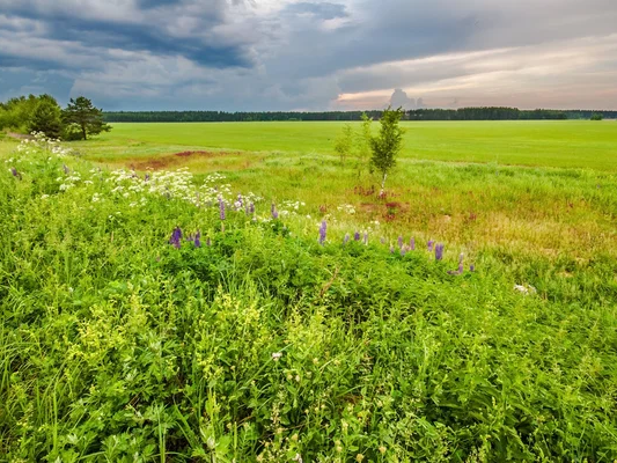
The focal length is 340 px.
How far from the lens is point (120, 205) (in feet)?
21.3

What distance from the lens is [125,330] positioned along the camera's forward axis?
8.28ft

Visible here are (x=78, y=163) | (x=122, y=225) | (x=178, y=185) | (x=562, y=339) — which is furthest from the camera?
(x=78, y=163)

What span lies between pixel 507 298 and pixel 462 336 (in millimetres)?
2231

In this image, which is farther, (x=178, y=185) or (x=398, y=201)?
(x=398, y=201)

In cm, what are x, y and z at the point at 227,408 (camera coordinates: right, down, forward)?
(-50, 109, 213)

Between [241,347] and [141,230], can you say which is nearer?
[241,347]

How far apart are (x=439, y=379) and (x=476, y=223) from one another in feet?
35.9

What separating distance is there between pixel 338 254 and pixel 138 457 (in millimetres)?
3483

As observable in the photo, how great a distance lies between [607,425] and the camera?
2.20 m

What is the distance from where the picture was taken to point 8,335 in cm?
284

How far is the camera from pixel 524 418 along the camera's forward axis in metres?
2.21

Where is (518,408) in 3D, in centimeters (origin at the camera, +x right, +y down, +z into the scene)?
(146, 123, 234)

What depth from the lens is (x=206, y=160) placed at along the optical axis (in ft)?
111

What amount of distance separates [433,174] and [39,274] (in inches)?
830

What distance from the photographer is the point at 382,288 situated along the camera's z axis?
3.99m

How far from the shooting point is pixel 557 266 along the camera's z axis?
8.22 metres

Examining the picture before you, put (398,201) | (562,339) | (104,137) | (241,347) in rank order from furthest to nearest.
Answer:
(104,137) > (398,201) > (562,339) > (241,347)

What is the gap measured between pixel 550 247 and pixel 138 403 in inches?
432

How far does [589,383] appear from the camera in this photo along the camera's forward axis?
2.96 metres

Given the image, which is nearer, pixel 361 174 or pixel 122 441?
pixel 122 441

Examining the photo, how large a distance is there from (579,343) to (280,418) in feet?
11.5

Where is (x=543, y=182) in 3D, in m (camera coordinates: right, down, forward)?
(12.65, -2.65, 17.96)
